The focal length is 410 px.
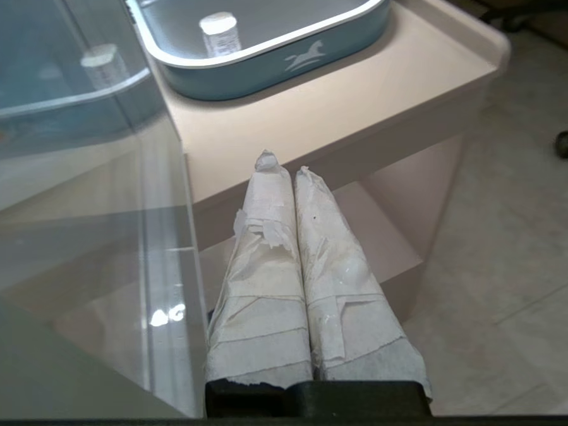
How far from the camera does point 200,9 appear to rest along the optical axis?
2.182 feet

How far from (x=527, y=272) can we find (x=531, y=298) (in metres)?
0.087

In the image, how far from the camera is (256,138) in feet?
1.599

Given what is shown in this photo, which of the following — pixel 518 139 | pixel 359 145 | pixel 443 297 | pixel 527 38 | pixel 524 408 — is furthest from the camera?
pixel 527 38

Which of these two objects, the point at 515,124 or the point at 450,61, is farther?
the point at 515,124

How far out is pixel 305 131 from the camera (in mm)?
487

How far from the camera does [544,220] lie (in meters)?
1.422

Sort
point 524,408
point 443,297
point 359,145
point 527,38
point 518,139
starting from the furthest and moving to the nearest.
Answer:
point 527,38, point 518,139, point 443,297, point 524,408, point 359,145

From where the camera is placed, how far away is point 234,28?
0.510 meters

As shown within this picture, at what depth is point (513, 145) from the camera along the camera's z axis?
159.8 centimetres

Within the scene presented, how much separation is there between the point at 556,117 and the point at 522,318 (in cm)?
88.1

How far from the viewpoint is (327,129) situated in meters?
0.484

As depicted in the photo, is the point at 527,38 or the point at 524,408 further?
the point at 527,38

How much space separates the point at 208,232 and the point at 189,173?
78 millimetres

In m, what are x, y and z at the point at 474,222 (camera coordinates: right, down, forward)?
(0.639, 0.030, 1.429)

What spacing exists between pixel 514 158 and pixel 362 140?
1306 millimetres

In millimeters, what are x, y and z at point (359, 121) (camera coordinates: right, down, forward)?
(86, -107, 485)

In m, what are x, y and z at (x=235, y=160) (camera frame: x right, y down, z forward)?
(-0.057, -0.060, 0.470)

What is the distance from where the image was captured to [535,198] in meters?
1.470

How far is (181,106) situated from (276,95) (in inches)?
4.97

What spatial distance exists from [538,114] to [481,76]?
4.644ft

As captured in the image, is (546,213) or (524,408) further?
(546,213)

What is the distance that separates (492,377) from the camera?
1166mm
